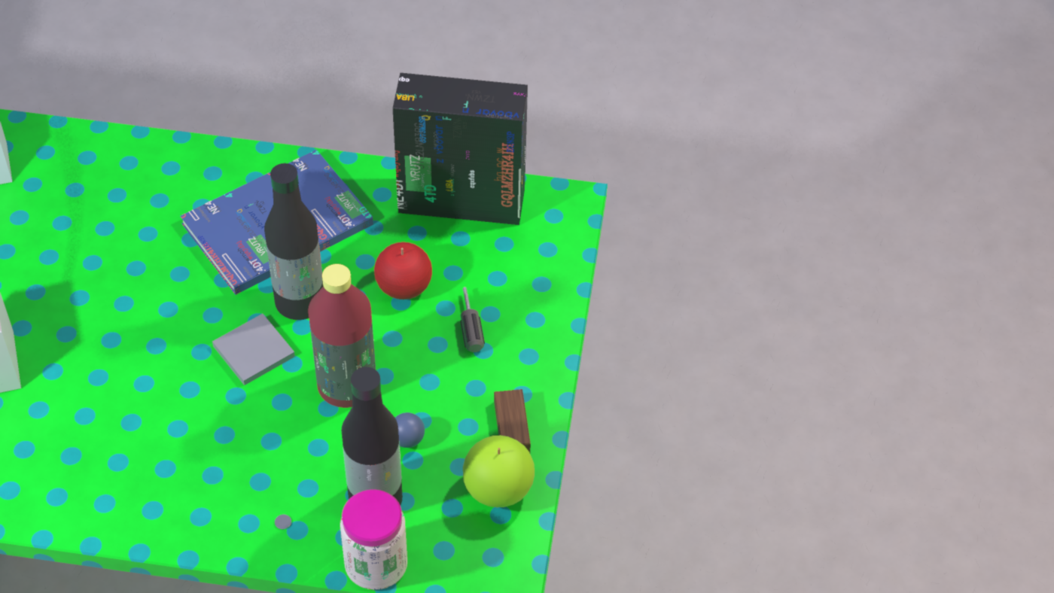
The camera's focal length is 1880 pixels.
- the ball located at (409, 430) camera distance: 210 centimetres
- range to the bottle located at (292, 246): 212 centimetres
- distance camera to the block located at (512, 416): 213 centimetres
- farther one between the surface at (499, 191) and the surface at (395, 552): the surface at (499, 191)
